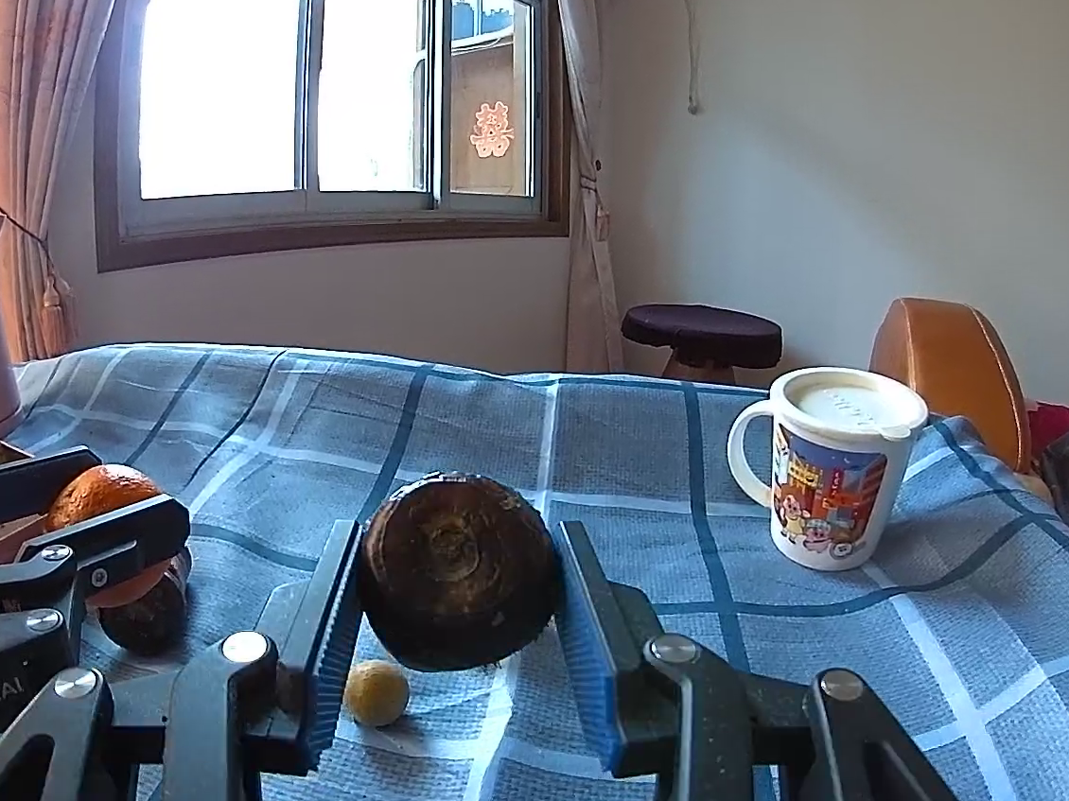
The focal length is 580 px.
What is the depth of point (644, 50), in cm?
219.7
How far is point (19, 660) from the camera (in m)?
0.075
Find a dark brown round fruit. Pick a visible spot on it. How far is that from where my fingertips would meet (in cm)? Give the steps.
Where the fingertips would meet: pixel (457, 545), depth ≈ 12.9 cm
Dark brown round fruit: pixel (459, 582), depth ≈ 10.2 cm
Ahead = object depth − fingertip depth = 10.2 − 12.9 = -2.7 cm
Right of the fingertips ≈ 0.0 cm
Down from the fingertips ≈ -0.1 cm
Straight-line distance = √(ahead² + right² + down²) = √((-2.7)² + 0.0² + (-0.1)²) = 2.7 cm
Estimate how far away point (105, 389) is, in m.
0.480
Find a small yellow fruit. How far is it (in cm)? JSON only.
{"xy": [376, 696], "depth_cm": 19.0}
